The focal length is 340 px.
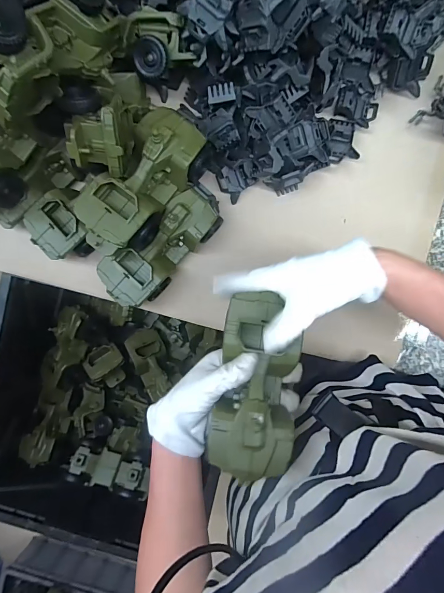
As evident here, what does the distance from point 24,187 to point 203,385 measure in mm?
356

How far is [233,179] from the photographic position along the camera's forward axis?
18.99 inches

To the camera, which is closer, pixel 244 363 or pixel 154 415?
pixel 244 363

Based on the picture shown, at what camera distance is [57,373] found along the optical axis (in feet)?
2.305

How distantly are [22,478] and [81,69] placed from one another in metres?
0.766

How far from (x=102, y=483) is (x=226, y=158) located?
65.3cm

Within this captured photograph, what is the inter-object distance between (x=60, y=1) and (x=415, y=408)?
1.791 feet

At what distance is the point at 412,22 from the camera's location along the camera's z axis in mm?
430

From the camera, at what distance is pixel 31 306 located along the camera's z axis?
69.0 centimetres

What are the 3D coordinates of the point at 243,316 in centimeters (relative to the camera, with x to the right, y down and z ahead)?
(2.2, 2.0, 34.6)

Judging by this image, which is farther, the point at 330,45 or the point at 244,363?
the point at 330,45

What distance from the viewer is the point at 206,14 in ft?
1.260

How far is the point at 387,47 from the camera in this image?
44.1cm

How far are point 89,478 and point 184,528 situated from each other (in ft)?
1.447

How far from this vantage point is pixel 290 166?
17.65 inches

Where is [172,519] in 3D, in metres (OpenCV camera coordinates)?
(-0.049, 0.223, 0.344)

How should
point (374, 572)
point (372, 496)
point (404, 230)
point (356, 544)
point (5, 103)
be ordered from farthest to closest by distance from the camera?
point (404, 230), point (5, 103), point (372, 496), point (356, 544), point (374, 572)

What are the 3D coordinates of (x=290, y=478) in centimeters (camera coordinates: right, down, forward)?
(7.1, 18.8, 35.5)

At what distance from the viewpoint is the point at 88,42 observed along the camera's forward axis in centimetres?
36.6

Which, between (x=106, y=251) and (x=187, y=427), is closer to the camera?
(x=187, y=427)

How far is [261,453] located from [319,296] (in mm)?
153

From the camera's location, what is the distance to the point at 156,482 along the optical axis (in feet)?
1.181

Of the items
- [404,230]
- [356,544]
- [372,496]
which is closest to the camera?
[356,544]
